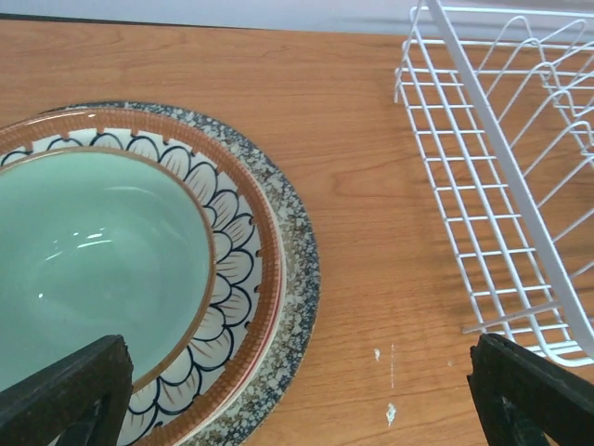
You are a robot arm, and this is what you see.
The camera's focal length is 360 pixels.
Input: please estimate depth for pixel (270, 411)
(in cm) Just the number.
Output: 21.5
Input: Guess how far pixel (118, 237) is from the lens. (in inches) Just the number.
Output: 8.9
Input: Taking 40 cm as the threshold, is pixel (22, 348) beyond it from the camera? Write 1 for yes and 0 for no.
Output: 0
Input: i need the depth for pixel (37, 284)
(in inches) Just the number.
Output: 8.4
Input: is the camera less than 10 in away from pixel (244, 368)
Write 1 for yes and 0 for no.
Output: 1
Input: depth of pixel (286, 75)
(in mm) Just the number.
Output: 363
